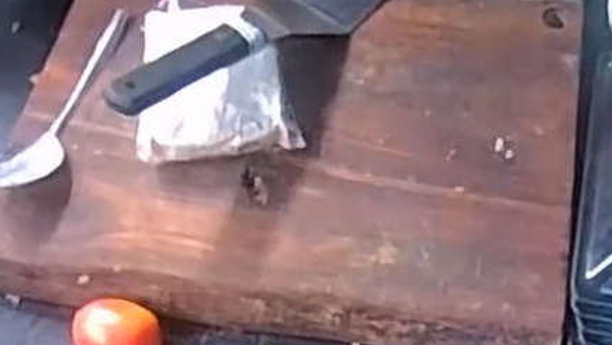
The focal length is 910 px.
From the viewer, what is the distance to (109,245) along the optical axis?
58.0cm

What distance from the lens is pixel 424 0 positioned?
2.216 feet

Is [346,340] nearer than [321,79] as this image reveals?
Yes

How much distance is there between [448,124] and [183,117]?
0.578 ft

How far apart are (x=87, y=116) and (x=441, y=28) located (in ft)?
0.841

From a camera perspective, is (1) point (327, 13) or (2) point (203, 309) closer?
(2) point (203, 309)

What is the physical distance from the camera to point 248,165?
1.938 ft

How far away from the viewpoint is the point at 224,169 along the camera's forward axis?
592 mm

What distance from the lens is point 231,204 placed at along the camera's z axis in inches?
22.99

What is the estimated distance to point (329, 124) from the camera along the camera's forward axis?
60.9cm

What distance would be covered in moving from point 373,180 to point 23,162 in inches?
8.91

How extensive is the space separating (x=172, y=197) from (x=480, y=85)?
0.225 meters

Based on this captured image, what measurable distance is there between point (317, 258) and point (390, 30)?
193 millimetres

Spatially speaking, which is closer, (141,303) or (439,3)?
(141,303)

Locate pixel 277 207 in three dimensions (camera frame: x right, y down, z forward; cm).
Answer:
(-1.7, 2.2, 58.0)

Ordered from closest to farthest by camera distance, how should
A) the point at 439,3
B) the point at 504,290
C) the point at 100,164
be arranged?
the point at 504,290 → the point at 100,164 → the point at 439,3

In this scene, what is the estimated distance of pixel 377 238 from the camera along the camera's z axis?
0.563 meters

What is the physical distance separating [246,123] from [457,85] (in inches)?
5.99

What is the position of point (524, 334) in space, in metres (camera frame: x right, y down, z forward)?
(0.130, 0.096, 0.532)

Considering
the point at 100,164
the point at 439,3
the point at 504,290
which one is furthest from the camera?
the point at 439,3

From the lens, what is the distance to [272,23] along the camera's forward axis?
0.639 metres

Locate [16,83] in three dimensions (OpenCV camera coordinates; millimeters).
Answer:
(-215, -67, 707)

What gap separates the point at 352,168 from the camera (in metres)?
0.592
